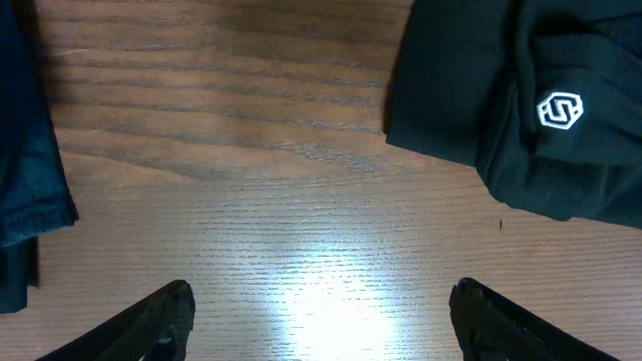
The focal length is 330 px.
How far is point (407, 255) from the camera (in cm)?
20.0
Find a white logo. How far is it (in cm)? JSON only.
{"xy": [560, 108], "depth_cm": 14.9}
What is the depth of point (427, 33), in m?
0.17
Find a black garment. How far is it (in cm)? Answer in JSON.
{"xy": [496, 54], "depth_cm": 17.3}
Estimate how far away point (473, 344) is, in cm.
8.3
